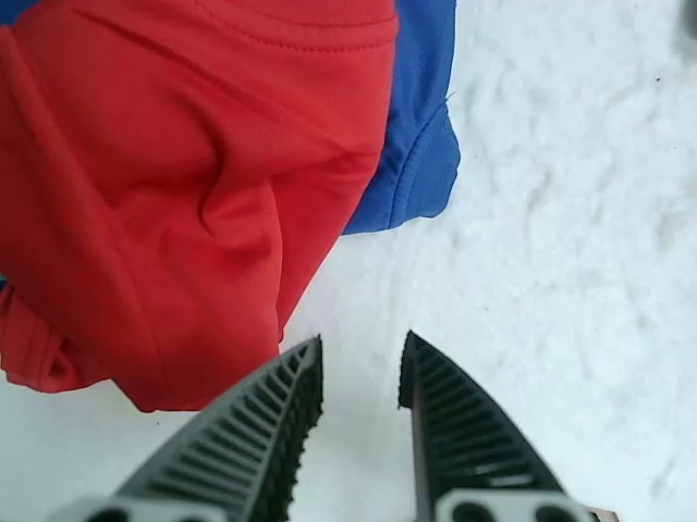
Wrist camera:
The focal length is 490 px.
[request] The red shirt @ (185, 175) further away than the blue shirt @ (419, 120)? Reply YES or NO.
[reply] NO
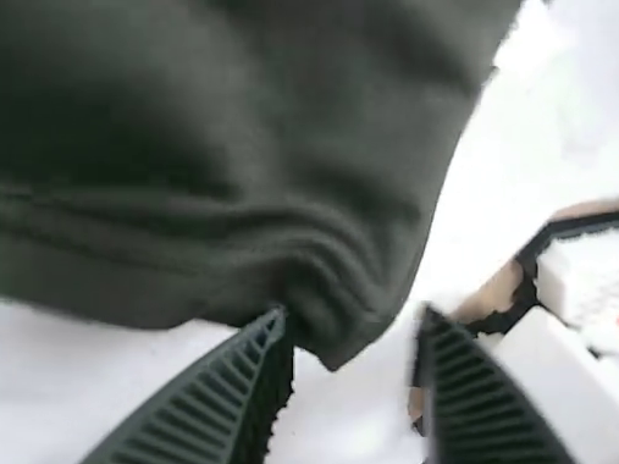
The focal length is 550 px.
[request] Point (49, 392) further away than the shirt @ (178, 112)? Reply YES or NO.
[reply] YES
